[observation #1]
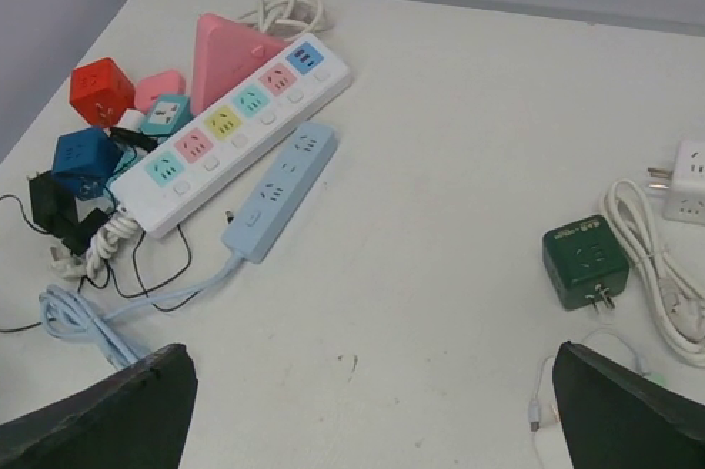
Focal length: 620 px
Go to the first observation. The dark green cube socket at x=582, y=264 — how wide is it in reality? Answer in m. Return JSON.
{"estimate_m": 0.063}
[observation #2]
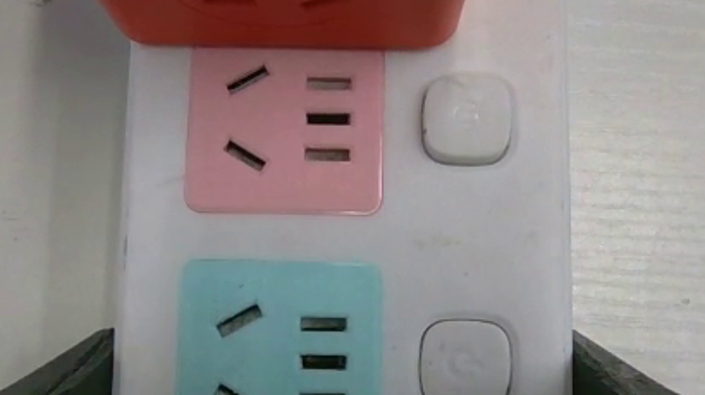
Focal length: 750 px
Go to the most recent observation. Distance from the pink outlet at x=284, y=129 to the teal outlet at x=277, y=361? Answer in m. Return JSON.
{"estimate_m": 0.039}
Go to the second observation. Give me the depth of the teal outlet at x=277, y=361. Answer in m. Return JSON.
{"estimate_m": 0.123}
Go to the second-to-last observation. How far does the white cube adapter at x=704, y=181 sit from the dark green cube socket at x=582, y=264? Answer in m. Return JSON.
{"estimate_m": 0.126}
